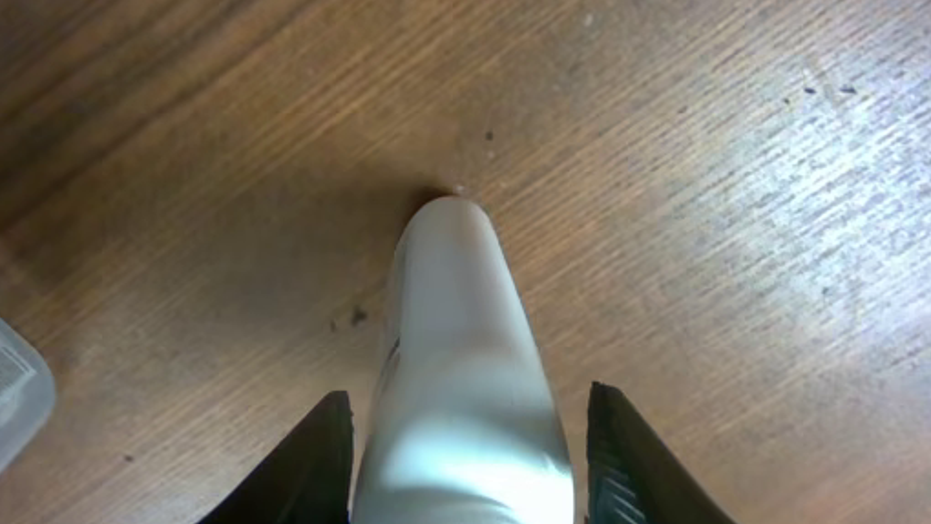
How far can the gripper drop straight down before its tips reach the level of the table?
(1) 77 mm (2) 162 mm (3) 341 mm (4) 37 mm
(1) 77 mm

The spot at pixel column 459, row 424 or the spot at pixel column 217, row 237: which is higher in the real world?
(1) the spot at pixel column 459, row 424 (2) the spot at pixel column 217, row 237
(1) the spot at pixel column 459, row 424

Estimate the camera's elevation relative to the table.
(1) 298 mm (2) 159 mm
(2) 159 mm

